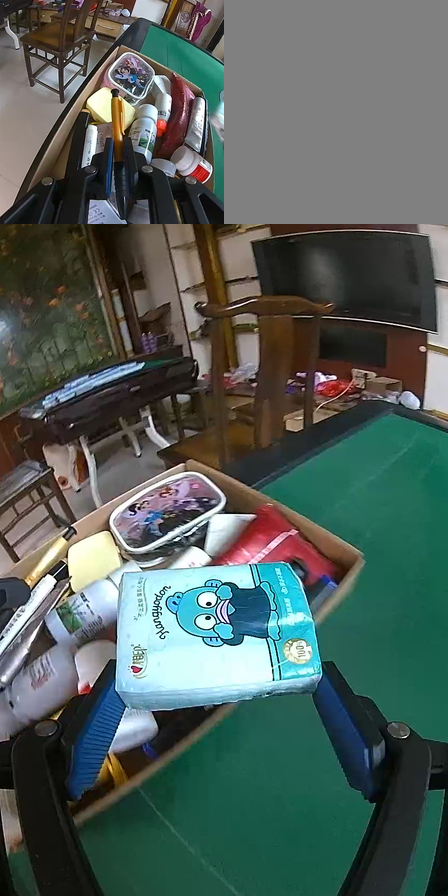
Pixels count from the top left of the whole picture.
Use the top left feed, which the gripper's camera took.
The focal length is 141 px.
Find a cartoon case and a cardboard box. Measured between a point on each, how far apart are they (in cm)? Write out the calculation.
Cartoon case: pixel (130, 75), depth ≈ 21.6 cm
Cardboard box: pixel (64, 134), depth ≈ 14.2 cm
Offset across the image ≈ 10.9 cm
Depth offset = 21.6 - 14.2 = 7.4 cm
Distance = √(offset across the image² + depth offset²) = √(10.9² + 7.4²) = 13.2 cm
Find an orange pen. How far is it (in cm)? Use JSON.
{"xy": [117, 124], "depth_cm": 13.1}
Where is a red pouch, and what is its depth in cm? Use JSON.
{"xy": [176, 116], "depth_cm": 19.7}
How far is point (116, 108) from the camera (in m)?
0.140
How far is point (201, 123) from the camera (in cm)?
20.0
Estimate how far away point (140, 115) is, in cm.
18.0
